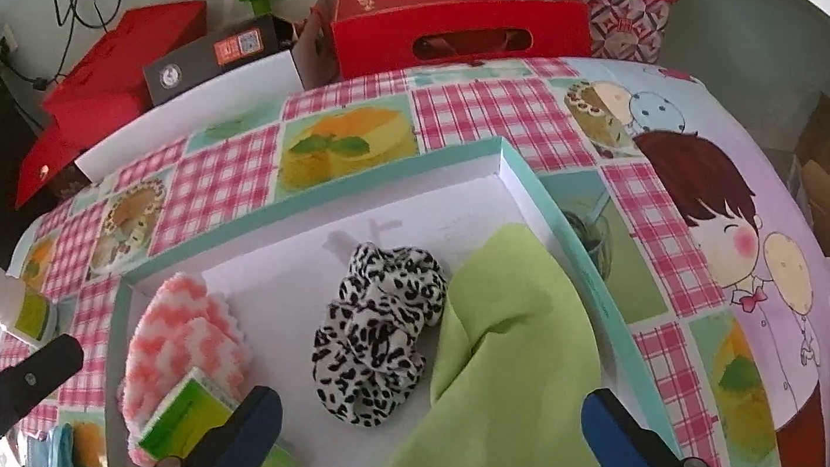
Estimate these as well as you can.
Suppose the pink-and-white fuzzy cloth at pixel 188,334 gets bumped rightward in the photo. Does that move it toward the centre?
yes
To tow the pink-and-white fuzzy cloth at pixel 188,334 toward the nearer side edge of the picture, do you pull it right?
no
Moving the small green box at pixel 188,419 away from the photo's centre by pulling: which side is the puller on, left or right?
left
